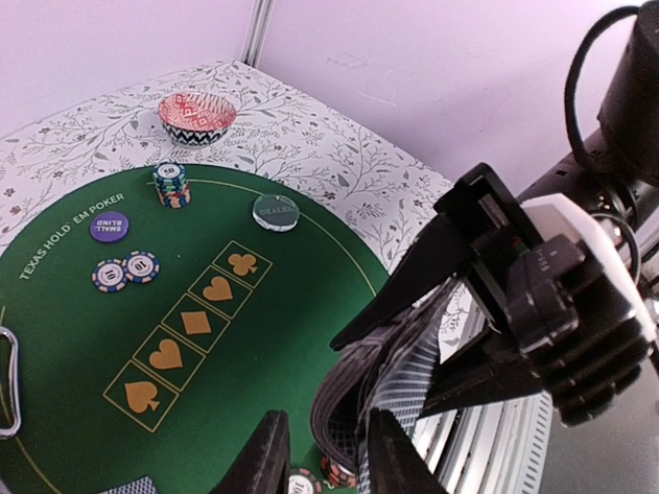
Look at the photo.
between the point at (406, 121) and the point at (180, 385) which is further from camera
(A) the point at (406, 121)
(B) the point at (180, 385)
(A) the point at (406, 121)
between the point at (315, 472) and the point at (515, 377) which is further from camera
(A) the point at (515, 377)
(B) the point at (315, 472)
(B) the point at (315, 472)
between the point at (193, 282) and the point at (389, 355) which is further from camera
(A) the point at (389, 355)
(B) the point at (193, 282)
(B) the point at (193, 282)
